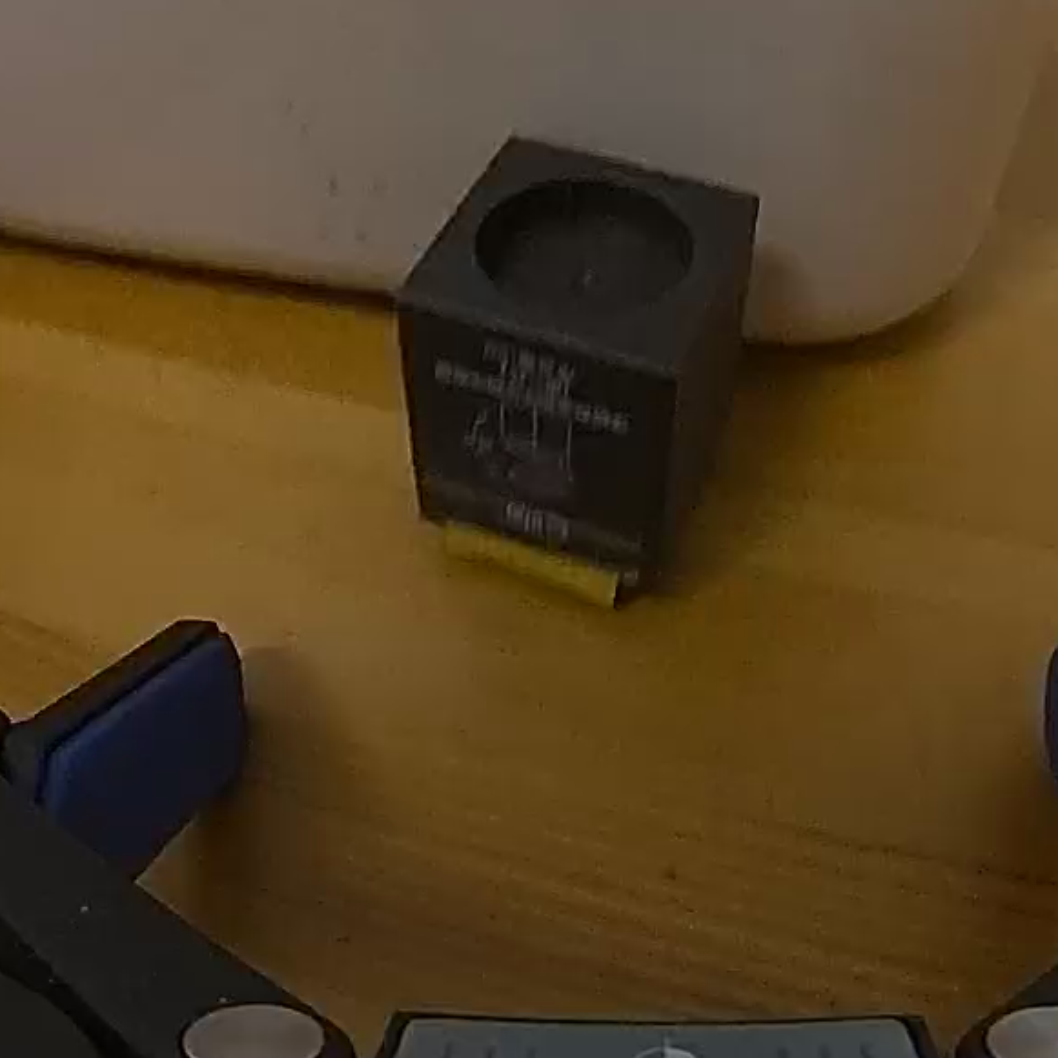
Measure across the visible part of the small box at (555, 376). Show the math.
Real span ≈ 4.7 cm
Edges: (514, 538), (611, 161)
Span in the image = sqrt((611 - 514)^2 + (538 - 161)^2) = 389 px
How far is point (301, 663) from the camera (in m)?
0.161
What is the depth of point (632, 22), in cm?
15.3
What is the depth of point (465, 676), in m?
0.162
